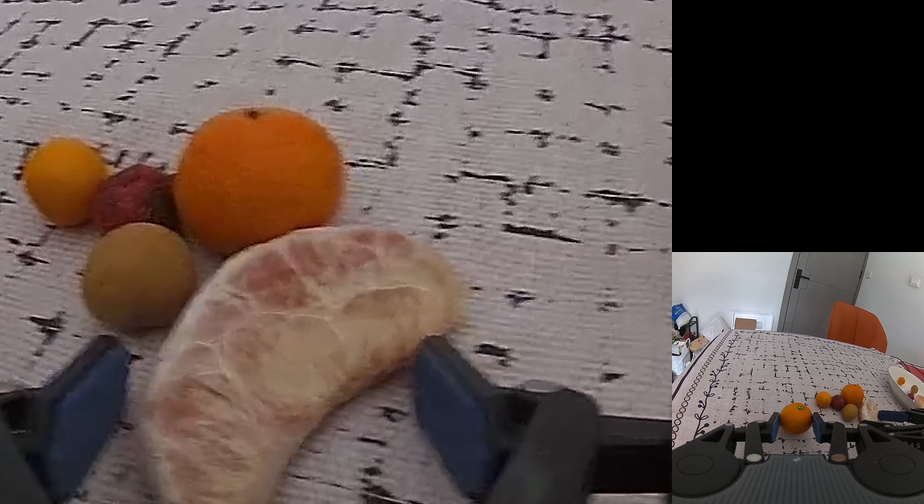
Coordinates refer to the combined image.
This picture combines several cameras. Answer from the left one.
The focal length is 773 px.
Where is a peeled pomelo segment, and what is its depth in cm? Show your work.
Location: (297, 365)
Edges: (201, 286), (330, 416)
Span in the image = √((330 - 201)² + (416 - 286)²) = 183 px
Real span ≈ 3.9 cm
Depth = focal length · real span / span in the image = 773 · 3.9 / 183 = 16.5 cm
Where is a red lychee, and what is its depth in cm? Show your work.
Location: (132, 199)
Edges: (92, 199), (173, 196)
Span in the image = √((173 - 92)² + (199 - 196)²) = 81 px
Real span ≈ 2.2 cm
Depth = focal length · real span / span in the image = 773 · 2.2 / 81 = 21.0 cm
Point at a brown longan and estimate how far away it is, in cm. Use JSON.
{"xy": [138, 277], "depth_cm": 17.7}
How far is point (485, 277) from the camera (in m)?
0.187
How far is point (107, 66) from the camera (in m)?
0.279
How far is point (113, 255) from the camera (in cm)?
18.0
